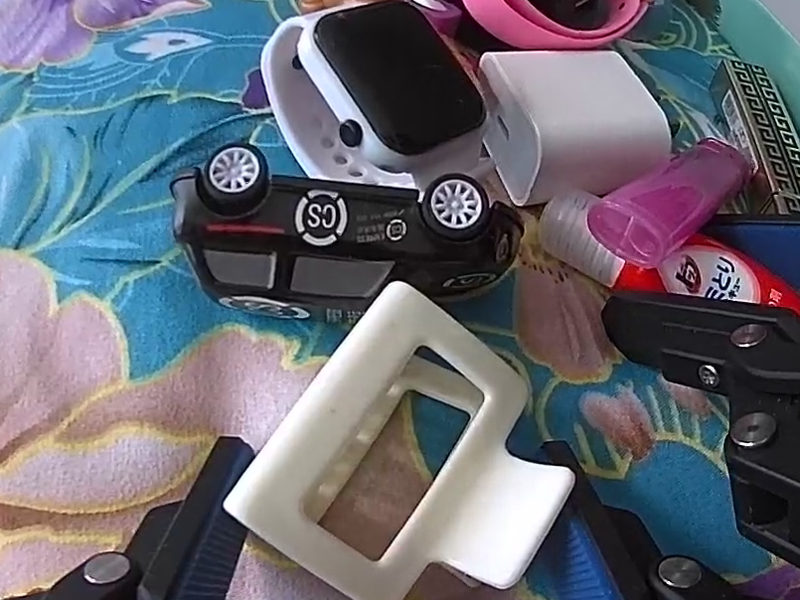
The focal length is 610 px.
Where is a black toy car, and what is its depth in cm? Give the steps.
Pixel: (281, 248)
Edges: (174, 219), (510, 265)
Span in pixels = √((510 − 174)² + (265 − 219)²) = 339 px
Physical span ≈ 6.7 cm
Distance from the camera = focal length × physical span / span in pixels = 610 × 6.7 / 339 = 12.1 cm
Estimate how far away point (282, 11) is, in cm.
19.8
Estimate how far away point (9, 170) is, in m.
0.15
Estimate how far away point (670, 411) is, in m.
0.13
